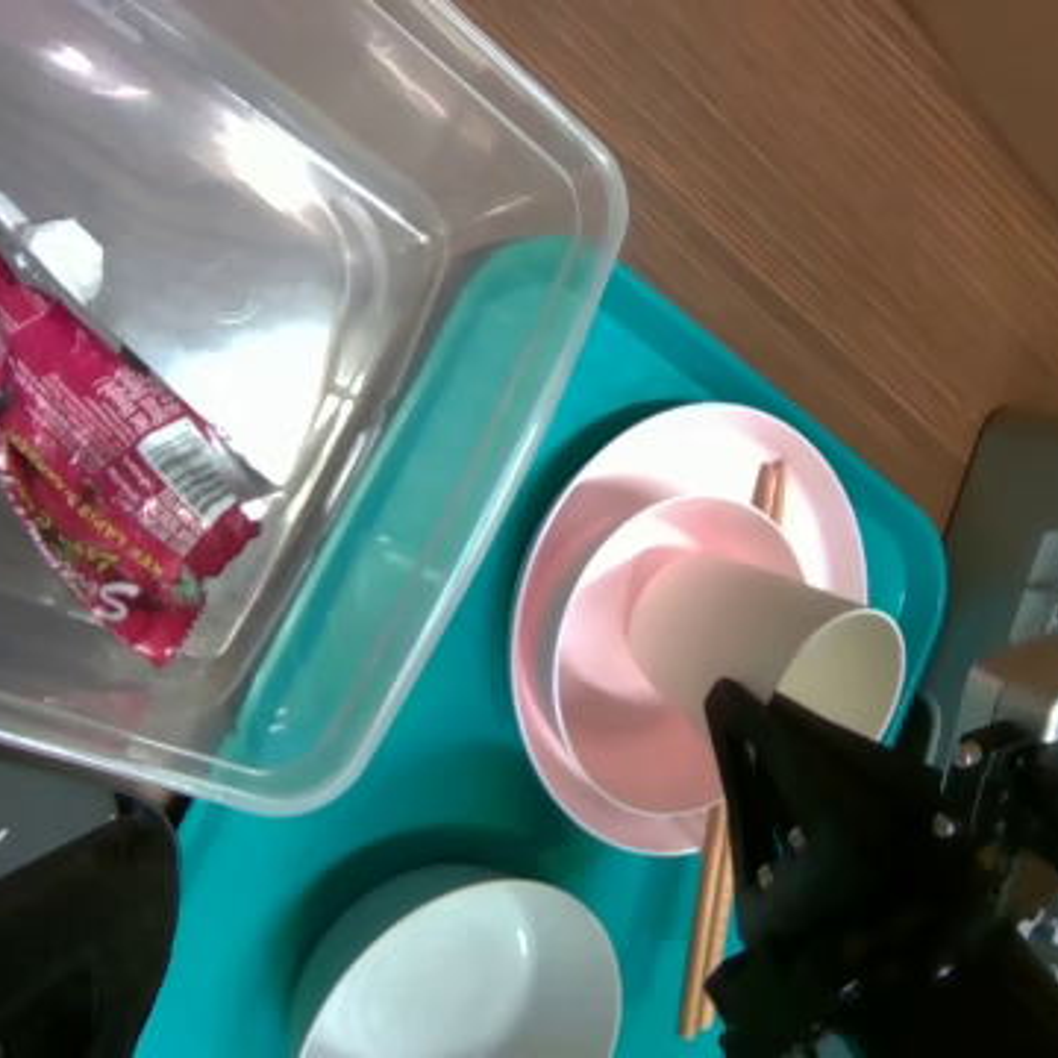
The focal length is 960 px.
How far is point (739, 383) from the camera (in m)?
0.40
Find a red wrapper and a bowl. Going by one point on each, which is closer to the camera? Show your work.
Red wrapper: pixel (113, 465), depth: about 26.2 cm
Bowl: pixel (465, 965), depth: about 35.8 cm
Comparison: 26.2 < 35.8
Closer: red wrapper
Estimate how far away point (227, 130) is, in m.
0.29
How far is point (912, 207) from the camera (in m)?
0.47
